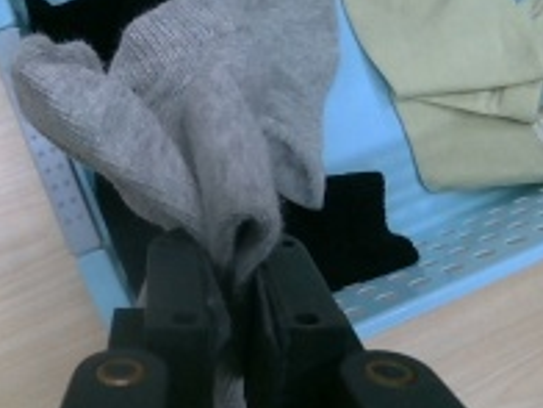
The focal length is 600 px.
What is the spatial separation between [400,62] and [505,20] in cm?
5.7

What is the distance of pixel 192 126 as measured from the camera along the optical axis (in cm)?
11.0

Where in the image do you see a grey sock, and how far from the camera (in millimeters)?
[206,115], 109 millimeters

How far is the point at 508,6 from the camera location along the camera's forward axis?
1.079 feet

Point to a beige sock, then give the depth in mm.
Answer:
[466,48], 322 mm

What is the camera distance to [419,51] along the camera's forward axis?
0.32 metres

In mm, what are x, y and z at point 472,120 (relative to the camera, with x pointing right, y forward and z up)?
(98, 328, 41)

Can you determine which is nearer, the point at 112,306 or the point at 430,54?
the point at 112,306

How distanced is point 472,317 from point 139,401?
0.985ft

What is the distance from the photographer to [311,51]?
0.944 ft

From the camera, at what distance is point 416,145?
324 millimetres

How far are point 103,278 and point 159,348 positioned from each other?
127 millimetres

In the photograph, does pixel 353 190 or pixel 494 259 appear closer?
pixel 494 259

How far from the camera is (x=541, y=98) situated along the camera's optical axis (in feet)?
1.13

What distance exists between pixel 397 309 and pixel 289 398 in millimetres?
155

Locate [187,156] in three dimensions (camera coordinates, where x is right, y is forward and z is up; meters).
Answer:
(-0.016, 0.111, 0.009)

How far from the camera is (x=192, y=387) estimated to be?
78 millimetres

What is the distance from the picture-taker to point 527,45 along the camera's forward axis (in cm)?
32.5

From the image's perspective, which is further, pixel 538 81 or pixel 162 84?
pixel 538 81
